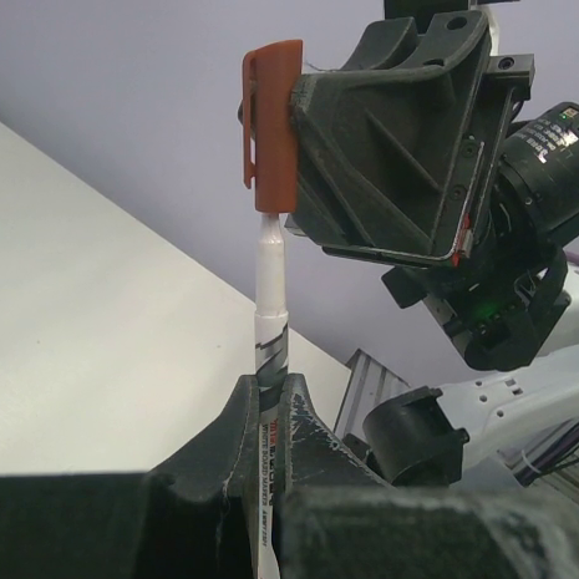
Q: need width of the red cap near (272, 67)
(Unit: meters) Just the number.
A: 0.012
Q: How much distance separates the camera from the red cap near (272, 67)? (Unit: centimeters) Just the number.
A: 11.6
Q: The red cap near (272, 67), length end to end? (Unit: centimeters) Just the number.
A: 4.0
